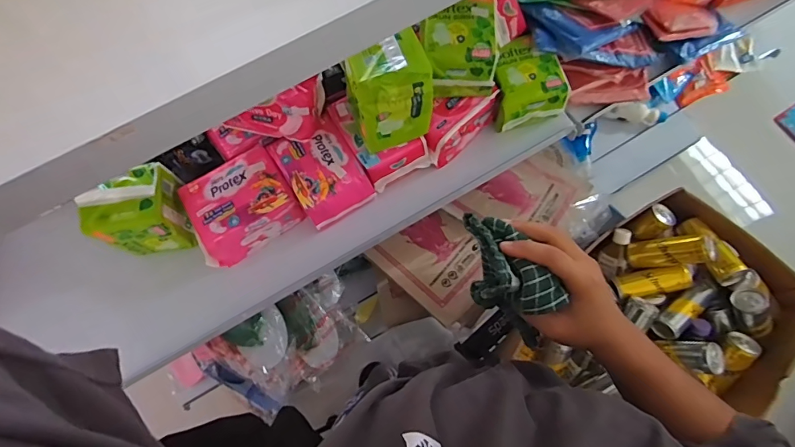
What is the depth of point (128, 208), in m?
0.511
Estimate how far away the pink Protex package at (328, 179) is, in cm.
57.5
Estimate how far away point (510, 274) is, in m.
0.359
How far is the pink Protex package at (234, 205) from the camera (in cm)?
57.3
